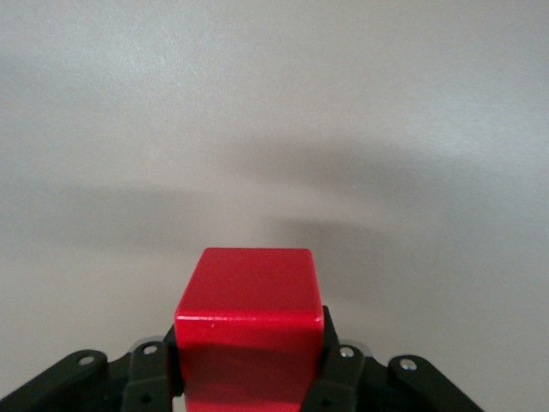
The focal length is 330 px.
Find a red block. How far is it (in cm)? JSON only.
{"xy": [250, 318], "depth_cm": 11.2}
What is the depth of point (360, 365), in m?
0.109
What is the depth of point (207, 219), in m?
0.262
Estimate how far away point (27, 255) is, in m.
0.268
